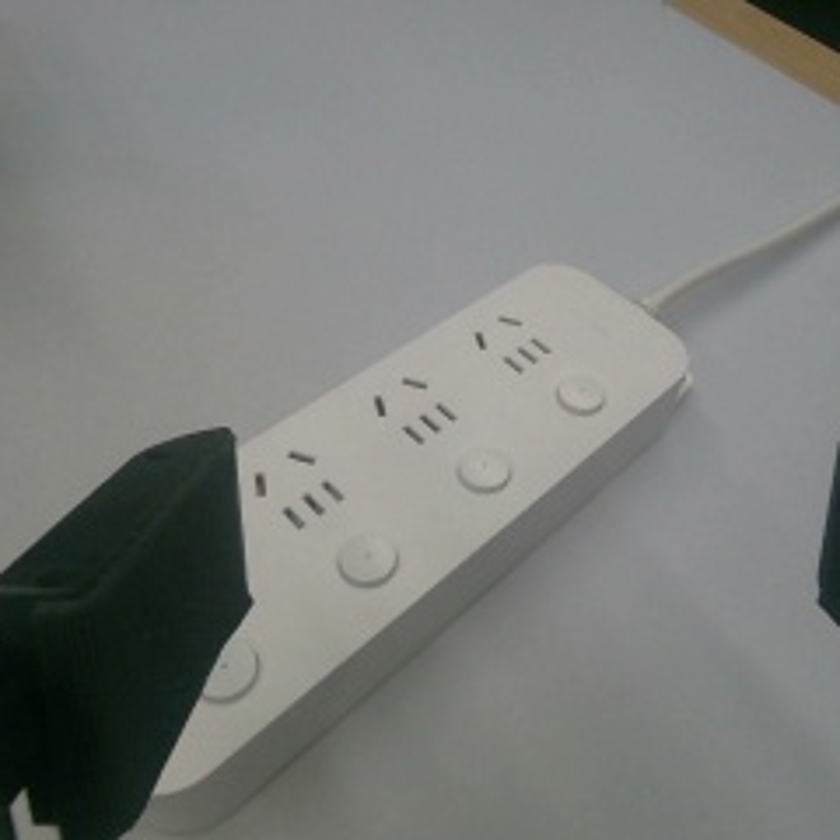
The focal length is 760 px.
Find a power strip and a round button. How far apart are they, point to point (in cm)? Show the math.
Power strip: at (407, 484), depth ≈ 20.9 cm
Round button: at (369, 554), depth ≈ 19.3 cm
Gap in the image plane ≈ 1.9 cm
Depth gap = 20.9 − 19.3 = 1.6 cm
Straight-line distance = √(gap in the image plane² + depth gap²) = √(1.9² + 1.6²) = 2.5 cm
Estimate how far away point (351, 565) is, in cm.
19.1
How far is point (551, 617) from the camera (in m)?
0.221
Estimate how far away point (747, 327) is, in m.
0.305
